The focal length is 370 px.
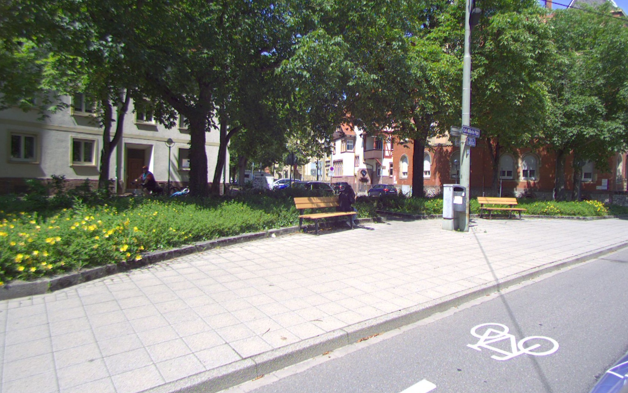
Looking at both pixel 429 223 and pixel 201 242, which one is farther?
pixel 429 223

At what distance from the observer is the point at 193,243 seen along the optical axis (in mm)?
6397

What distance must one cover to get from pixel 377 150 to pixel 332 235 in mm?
47217

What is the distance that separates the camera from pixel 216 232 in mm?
7138

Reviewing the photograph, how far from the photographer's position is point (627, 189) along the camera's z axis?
32018mm

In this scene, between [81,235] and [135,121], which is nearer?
[81,235]

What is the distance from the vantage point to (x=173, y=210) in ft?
23.7

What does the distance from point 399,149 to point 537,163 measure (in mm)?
14238

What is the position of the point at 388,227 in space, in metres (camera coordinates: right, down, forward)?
(2.05, 0.83, 10.23)

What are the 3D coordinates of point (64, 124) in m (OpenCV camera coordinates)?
(-14.99, -4.17, 22.53)

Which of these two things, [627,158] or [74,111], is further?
[627,158]

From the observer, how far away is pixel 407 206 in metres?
15.3

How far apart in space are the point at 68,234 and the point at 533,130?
55.3ft

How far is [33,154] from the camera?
849 inches

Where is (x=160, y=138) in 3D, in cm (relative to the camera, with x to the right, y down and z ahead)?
(-1104, -398, 2676)

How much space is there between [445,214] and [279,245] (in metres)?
6.01

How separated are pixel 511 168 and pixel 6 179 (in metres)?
38.8

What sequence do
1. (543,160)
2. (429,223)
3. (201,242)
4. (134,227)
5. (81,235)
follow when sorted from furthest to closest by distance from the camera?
(543,160), (429,223), (201,242), (134,227), (81,235)

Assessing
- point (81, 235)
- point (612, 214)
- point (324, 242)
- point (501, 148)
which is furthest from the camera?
point (501, 148)

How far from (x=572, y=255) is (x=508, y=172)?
31.1 metres

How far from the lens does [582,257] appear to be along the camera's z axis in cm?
784

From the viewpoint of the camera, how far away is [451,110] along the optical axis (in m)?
14.2

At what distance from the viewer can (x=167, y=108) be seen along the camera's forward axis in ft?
40.5
